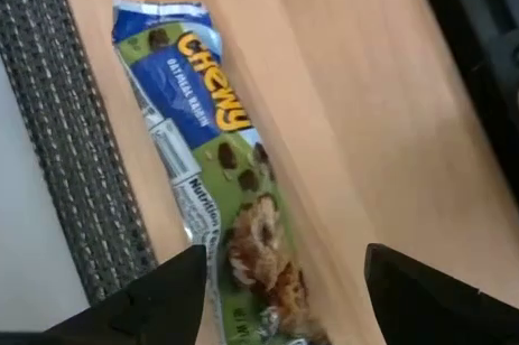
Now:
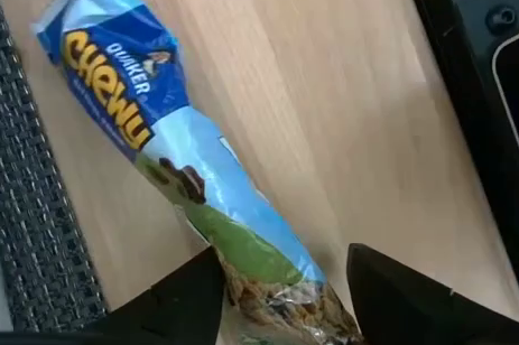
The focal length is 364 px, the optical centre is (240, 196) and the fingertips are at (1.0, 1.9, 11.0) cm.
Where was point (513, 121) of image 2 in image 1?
out of view
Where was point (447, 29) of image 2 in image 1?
[477, 65]
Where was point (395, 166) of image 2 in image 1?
[430, 188]
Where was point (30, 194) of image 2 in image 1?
[101, 190]
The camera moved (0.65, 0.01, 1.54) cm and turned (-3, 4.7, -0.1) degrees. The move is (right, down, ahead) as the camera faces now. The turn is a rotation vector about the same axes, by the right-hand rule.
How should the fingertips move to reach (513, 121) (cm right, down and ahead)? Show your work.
Match in image 1: out of view, so can't triangulate
Depth ≈ 10.8 cm
Right of the camera = (x - centre x) × depth / focal length = (513 - 240) × 10.8 / 364 = 8.1 cm
Down from the camera = (y - centre y) × depth / focal length = (121 - 196) × 10.8 / 364 = -2.2 cm
Offset = (right, down, depth) - fingertips = (8.1, -2.2, 10.8) - (1.0, 1.9, 11.0) = (7.1, -4.1, -0.2) cm
Between the fingers? no
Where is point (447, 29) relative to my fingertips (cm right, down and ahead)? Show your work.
Match in image 1: (477, 65)
Lens distortion: small
Without the rotation = (477, 65) rotated by (3, -4.7, 0.1) degrees = (441, 50)
Disparity in y = 50 - 29 = 21 px
Pixels from centre = 50 - 196 = -146 px
Depth = (focal length × move down - pixels from centre × move ahead) / disparity = (364 × 0.01 - (-146) × 1.54) / 21 = (3.64 - (-224.84)) / 21 = 228.48 / 21 = 10.9 cm
Right of the camera = (x - centre x) × depth / focal length = (447 - 240) × 10.9 / 364 = 6.2 cm
Down from the camera = (y - centre y) × depth / focal length = (29 - 196) × 10.9 / 364 = -5.0 cm
Offset = (right, down, depth) - fingertips = (6.2, -5.0, 10.9) - (1.0, 1.9, 11.0) = (5.2, -6.9, -0.1) cm
Between the fingers? no
